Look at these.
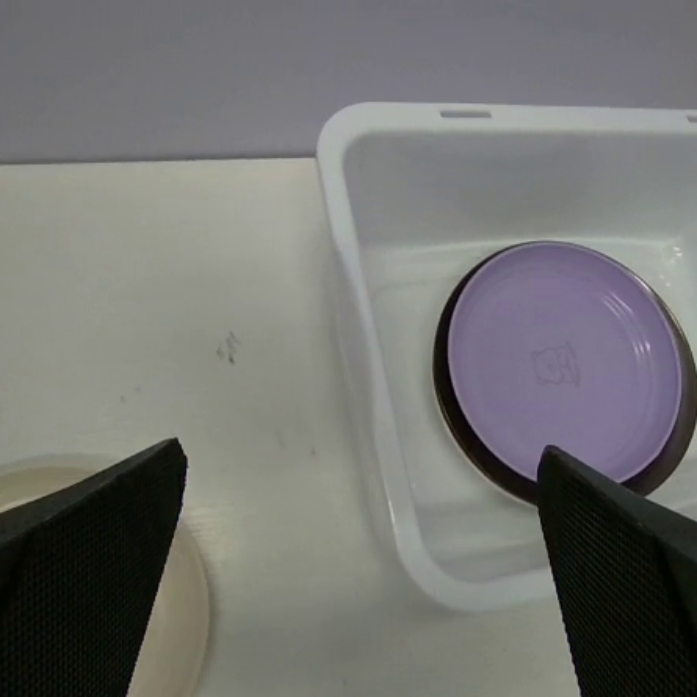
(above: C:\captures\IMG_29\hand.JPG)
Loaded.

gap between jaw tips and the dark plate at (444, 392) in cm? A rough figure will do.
30 cm
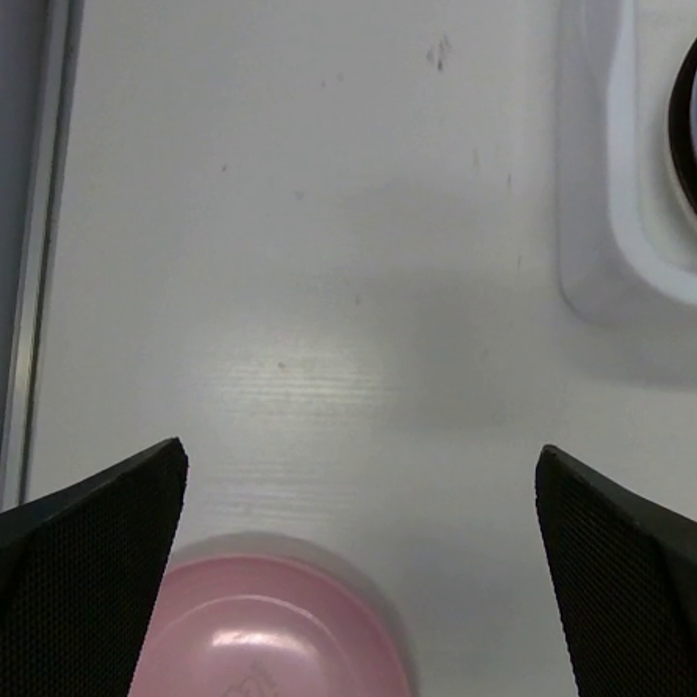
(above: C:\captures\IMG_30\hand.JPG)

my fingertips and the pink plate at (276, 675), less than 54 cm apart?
Yes
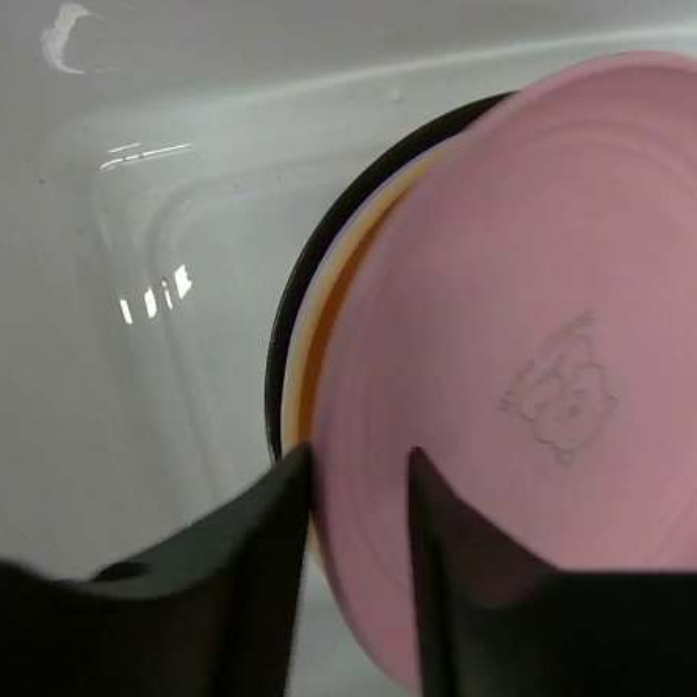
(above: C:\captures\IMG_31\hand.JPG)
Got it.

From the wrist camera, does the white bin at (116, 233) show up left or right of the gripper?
Left
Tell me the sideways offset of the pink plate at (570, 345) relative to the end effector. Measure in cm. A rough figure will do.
Right by 6 cm
